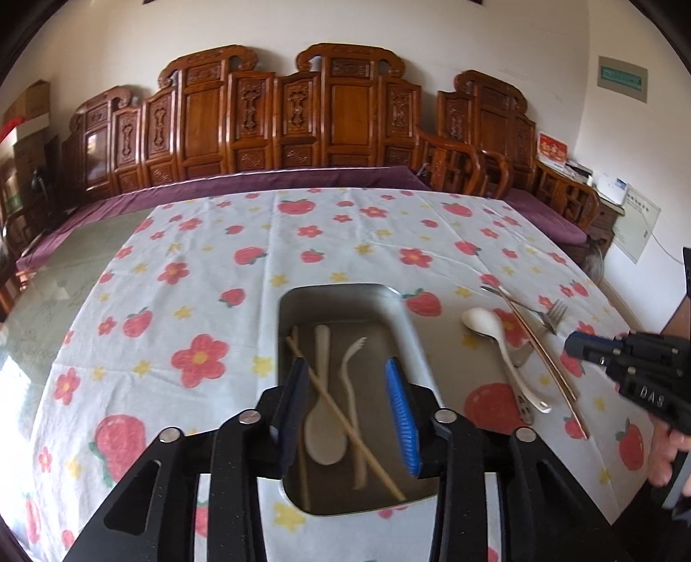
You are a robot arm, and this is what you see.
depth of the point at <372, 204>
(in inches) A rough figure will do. ~23 inches.
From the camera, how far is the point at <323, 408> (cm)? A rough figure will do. ~22 centimetres.
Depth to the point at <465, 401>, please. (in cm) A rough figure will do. ~24 centimetres.
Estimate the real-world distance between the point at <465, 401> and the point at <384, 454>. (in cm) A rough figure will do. ~10 centimetres.
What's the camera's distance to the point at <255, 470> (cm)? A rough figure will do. ~6 centimetres.
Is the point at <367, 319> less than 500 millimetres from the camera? Yes.
